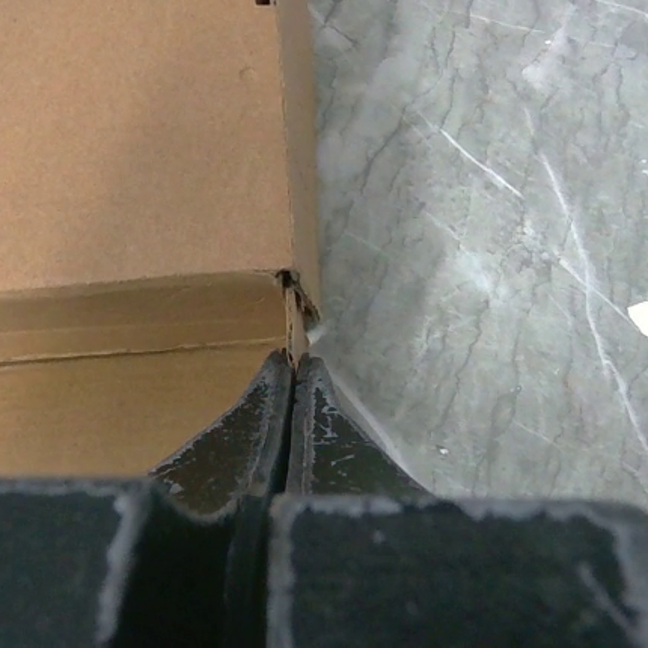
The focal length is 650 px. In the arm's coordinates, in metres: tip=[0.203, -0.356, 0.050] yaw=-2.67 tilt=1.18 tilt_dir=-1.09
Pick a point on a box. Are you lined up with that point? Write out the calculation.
Box: pixel (6, 275)
Spot straight below the gripper: (310, 389)
Gap right in the image ~ -0.059 m
Gap up in the image ~ 0.014 m
Image right, in the arm's axes = (cos(yaw), sin(yaw)) = (cos(-2.67), sin(-2.67)) = (-0.891, -0.454)
Image up, in the arm's axes = (-sin(yaw), cos(yaw)) = (0.454, -0.891)
Move = gap right * image right + gap up * image up = -0.059 * (-0.891, -0.454) + 0.014 * (0.454, -0.891) = (0.059, 0.014) m
Target = tip + move = (0.203, -0.356) + (0.059, 0.014) = (0.262, -0.342) m
Length of the move = sqrt(0.059**2 + 0.014**2) = 0.061 m
Lined up (within 0.02 m)? 0.061 >= 0.02, so no
